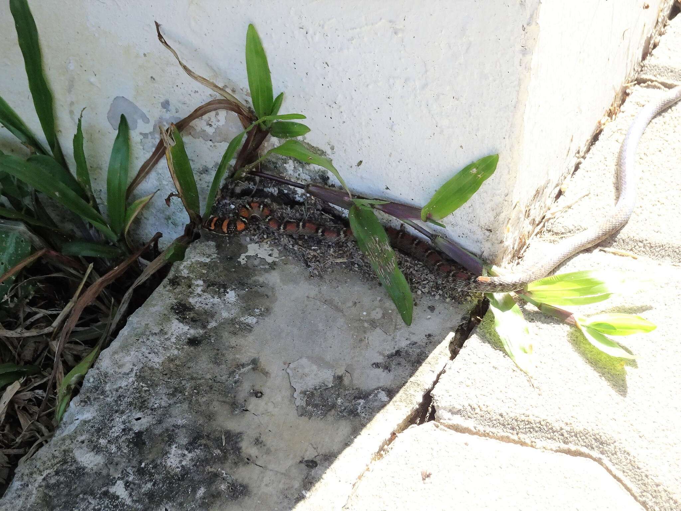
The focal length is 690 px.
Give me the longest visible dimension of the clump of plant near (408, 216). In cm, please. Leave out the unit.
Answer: 37.8
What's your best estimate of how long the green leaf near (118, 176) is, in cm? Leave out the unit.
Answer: 9.2
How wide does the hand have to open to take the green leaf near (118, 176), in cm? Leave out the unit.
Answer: 1.6
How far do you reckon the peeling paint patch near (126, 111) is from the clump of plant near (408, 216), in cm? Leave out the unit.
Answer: 22.8
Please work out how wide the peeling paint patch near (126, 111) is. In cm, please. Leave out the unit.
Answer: 3.1
